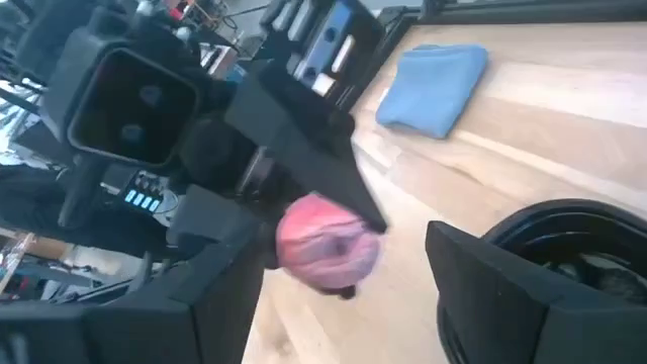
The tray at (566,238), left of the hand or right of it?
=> right
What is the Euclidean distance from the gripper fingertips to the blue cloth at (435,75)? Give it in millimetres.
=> 385
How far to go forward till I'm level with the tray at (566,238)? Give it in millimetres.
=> 114
